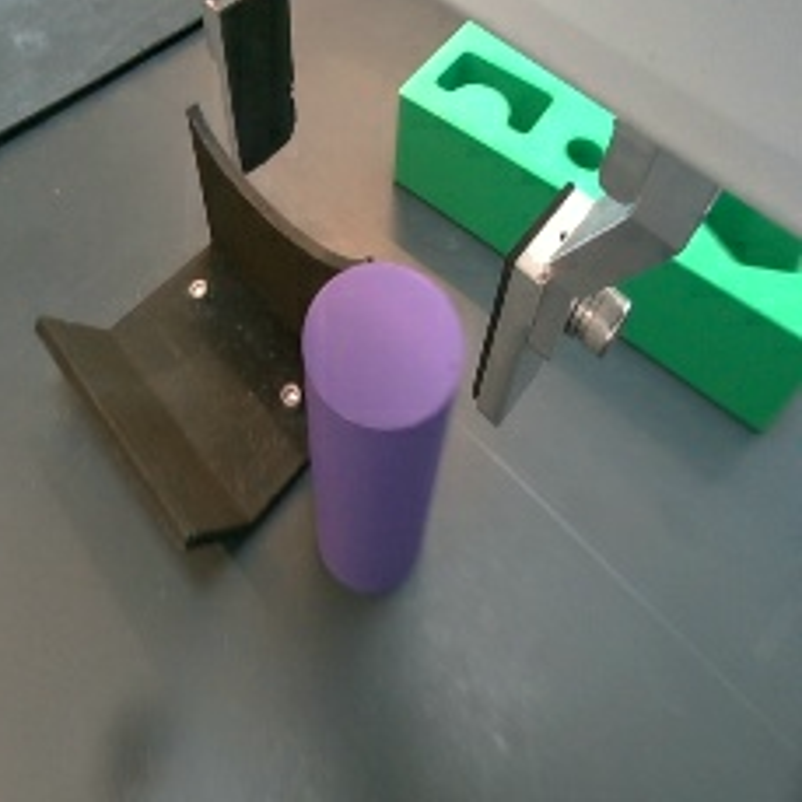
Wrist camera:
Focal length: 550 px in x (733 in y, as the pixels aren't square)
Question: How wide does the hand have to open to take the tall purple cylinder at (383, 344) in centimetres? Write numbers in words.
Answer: Four centimetres

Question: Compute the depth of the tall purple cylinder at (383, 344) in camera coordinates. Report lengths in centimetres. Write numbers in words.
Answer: Seventeen centimetres

